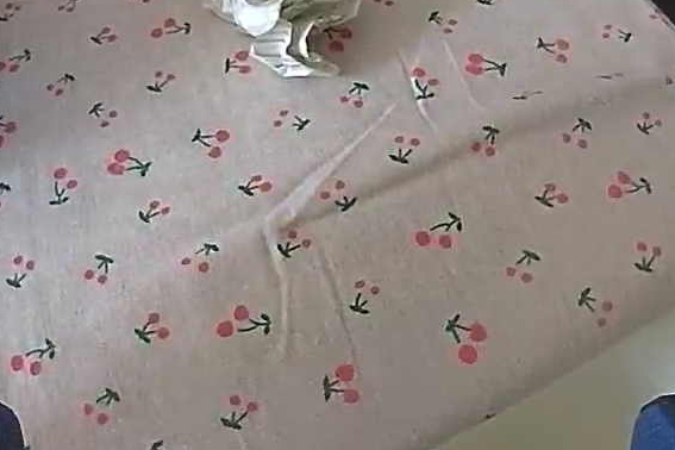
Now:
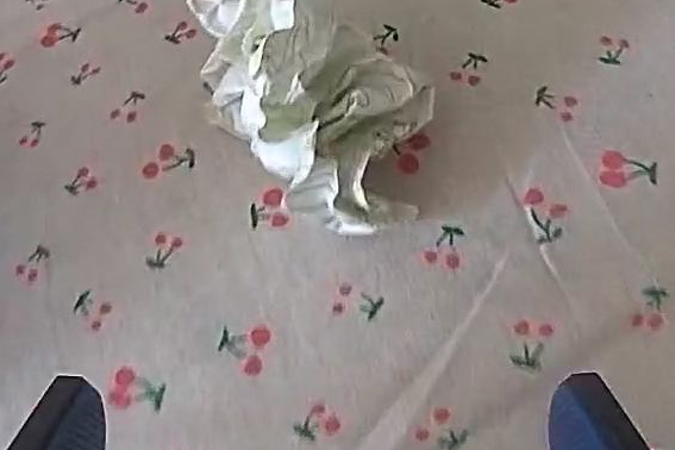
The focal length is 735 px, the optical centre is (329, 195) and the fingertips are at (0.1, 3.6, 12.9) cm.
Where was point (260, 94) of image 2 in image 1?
out of view
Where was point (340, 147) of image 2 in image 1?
[294, 20]
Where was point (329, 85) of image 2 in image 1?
out of view
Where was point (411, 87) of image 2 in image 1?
out of view
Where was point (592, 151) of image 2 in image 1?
[462, 52]
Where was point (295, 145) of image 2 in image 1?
[267, 9]
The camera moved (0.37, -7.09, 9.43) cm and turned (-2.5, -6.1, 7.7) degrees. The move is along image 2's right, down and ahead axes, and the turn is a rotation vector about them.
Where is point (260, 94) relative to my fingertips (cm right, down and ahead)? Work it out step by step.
Match in image 1: out of view, so can't triangulate
Depth ≈ 18.2 cm
Right of the camera = (x - centre x) × depth / focal length = (260 - 329) × 18.2 / 735 = -1.7 cm
Down from the camera = (y - centre y) × depth / focal length = (94 - 195) × 18.2 / 735 = -2.5 cm
Offset = (right, down, depth) - fingertips = (-1.7, -2.5, 18.2) - (0.1, 3.6, 12.9) = (-1.8, -6.1, 5.3) cm
Would closing now pinch that exact spot? no
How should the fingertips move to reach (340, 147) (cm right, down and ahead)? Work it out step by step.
Match in image 1: (294, 20)
Lens distortion: small
With the camera's turn undone = (294, 20) rotated by (2.5, 6.1, -7.7) degrees = (347, -13)
Shift in y = -13 - 147 = -160 px
Pixels from centre = -13 - 195 = -208 px
Depth = (focal length × move down - pixels from centre × move ahead) / shift = (735 × (-7.09) - (-208) × 9.43) / (-160) = (-5211.15 - (-1961.44)) / (-160) = -3249.71 / (-160) = 20.3 cm
Right of the camera = (x - centre x) × depth / focal length = (340 - 329) × 20.3 / 735 = 0.3 cm
Down from the camera = (y - centre y) × depth / focal length = (147 - 195) × 20.3 / 735 = -1.3 cm
Offset = (right, down, depth) - fingertips = (0.3, -1.3, 20.3) - (0.1, 3.6, 12.9) = (0.2, -4.9, 7.4) cm
Would closing now pinch that exact spot? no
